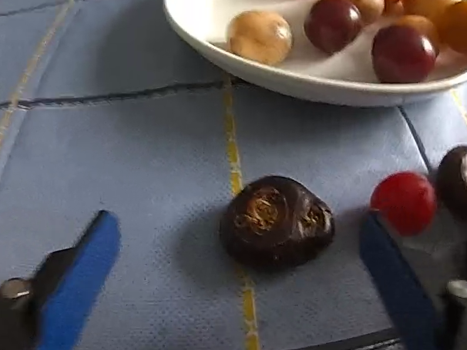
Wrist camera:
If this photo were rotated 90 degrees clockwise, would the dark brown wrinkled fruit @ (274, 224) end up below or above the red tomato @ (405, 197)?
above
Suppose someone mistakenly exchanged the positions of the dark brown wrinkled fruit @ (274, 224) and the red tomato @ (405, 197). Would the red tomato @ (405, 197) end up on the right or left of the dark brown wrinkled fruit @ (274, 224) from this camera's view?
left
